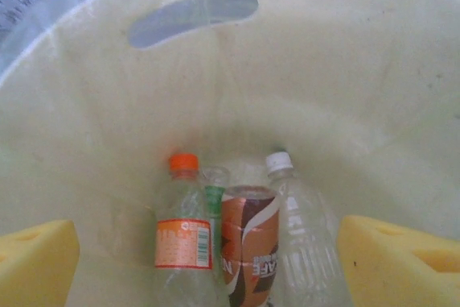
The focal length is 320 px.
The gripper's remaining advance to be level with the orange label seen at <183, 238> is 14.0 centimetres.
In the eye-in-hand camera, the up/down gap between the gripper's aim and the bottle seen at <183, 275> is 17.1 centimetres down.
The left-right offset of the white cap seen at <278, 161> with respect to the end effector is 9.0 centimetres right.
Relative to where the gripper currently aims, the orange label seen at <183, 238> lies 1.9 centimetres left and 15.2 centimetres down.
To bring the tool in line with the bottle seen at <183, 275>, nudge it left.
The approach-axis offset between the TCP and the white cap seen at <278, 161> is 25.0 centimetres.
In the pointing direction, the distance still to close between the jaws and the bottle seen at <183, 275> is 11.7 centimetres.
